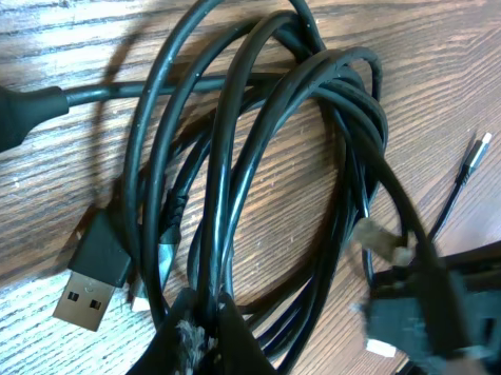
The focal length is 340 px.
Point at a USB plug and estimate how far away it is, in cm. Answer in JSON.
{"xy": [100, 263], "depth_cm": 9.7}
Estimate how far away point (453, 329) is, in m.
0.10
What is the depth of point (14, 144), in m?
0.08
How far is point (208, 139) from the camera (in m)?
0.11
